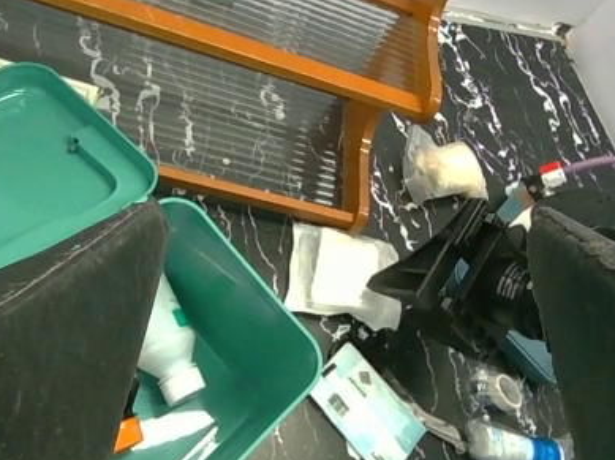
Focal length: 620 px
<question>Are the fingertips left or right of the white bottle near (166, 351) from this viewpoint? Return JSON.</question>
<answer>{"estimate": "right"}</answer>
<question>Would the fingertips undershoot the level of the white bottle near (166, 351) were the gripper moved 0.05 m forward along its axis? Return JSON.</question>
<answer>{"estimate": true}</answer>
